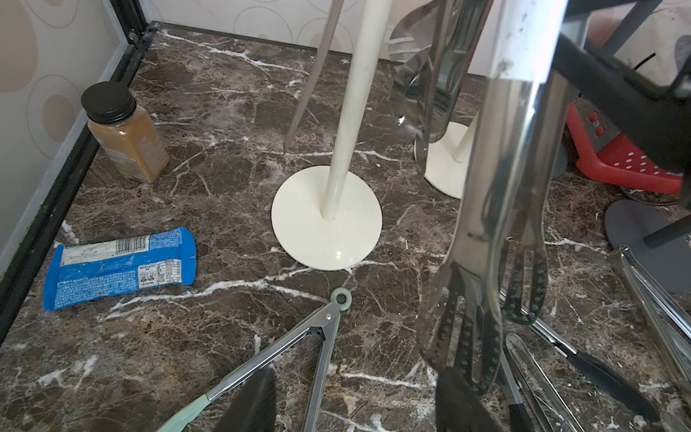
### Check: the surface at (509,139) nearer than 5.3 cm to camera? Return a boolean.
false

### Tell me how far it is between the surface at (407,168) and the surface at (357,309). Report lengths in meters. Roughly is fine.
0.21 m

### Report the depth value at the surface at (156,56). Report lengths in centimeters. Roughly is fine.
50 cm

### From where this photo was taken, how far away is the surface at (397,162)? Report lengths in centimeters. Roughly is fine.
47 cm

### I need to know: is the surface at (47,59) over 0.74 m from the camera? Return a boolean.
false

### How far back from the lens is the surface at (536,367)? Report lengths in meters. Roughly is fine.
0.36 m

